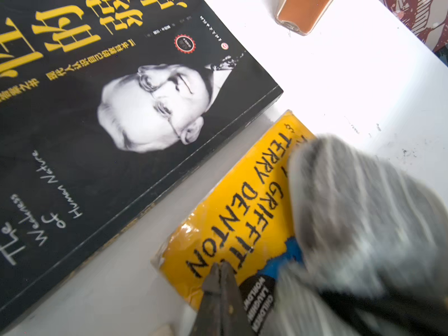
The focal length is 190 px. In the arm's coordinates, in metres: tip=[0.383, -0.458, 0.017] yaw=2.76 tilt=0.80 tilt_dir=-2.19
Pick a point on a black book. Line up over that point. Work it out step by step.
Black book: pixel (67, 131)
Spot straight below the gripper: (217, 269)
Gap right in the image ≈ -0.081 m
Gap up in the image ≈ 0.065 m
Image right, in the arm's axes = (cos(yaw), sin(yaw)) = (cos(2.76), sin(2.76)) = (-0.928, 0.372)
Image up, in the arm's axes = (-sin(yaw), cos(yaw)) = (-0.372, -0.928)
Move = gap right × image right + gap up × image up = -0.081 × (-0.928, 0.372) + 0.065 × (-0.372, -0.928) = (0.051, -0.090) m
Target = tip + move = (0.383, -0.458) + (0.051, -0.090) = (0.434, -0.548) m
Length of the move = √(0.051² + (-0.090)²) = 0.103 m
Already lined up (within 0.02 m)? 0.103 ≥ 0.02, so no
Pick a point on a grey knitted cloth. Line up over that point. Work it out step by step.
Grey knitted cloth: pixel (358, 203)
Spot straight below the gripper: (217, 269)
Gap right in the image ≈ 0.056 m
Gap up in the image ≈ 0.029 m
Image right, in the arm's axes = (cos(yaw), sin(yaw)) = (cos(2.76), sin(2.76)) = (-0.928, 0.372)
Image up, in the arm's axes = (-sin(yaw), cos(yaw)) = (-0.372, -0.928)
Move = gap right × image right + gap up × image up = 0.056 × (-0.928, 0.372) + 0.029 × (-0.372, -0.928) = (-0.063, -0.006) m
Target = tip + move = (0.383, -0.458) + (-0.063, -0.006) = (0.320, -0.464) m
Length of the move = √((-0.063)² + (-0.006)²) = 0.063 m
Already lined up (within 0.02 m)? 0.063 ≥ 0.02, so no
